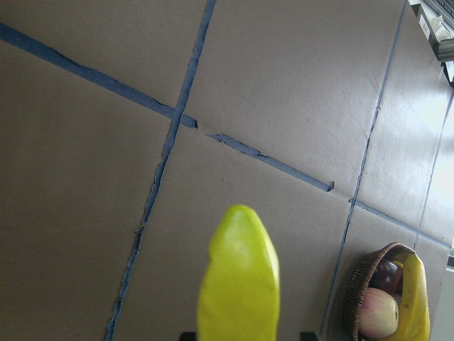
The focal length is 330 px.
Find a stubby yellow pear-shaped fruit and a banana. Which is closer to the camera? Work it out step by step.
Stubby yellow pear-shaped fruit: pixel (238, 298), depth: about 12.8 cm
Banana: pixel (413, 328), depth: about 57.7 cm
Compare the depths: 12.8 < 57.7
Answer: stubby yellow pear-shaped fruit
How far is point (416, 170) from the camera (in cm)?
77.9
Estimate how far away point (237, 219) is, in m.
0.155
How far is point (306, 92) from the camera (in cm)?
44.2
